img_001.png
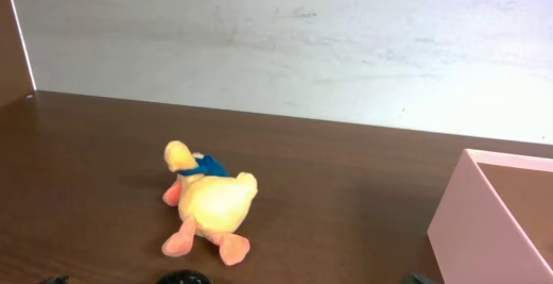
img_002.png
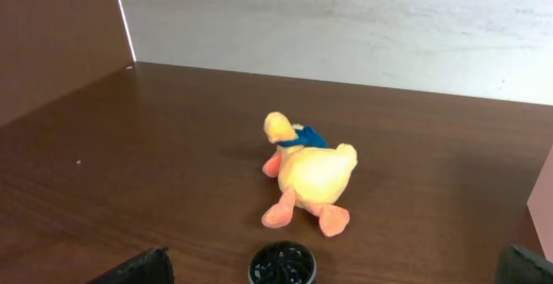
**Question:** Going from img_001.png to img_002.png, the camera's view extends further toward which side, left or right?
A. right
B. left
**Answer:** B

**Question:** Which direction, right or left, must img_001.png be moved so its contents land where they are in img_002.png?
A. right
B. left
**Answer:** A

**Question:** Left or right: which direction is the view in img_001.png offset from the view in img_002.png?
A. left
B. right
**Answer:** B

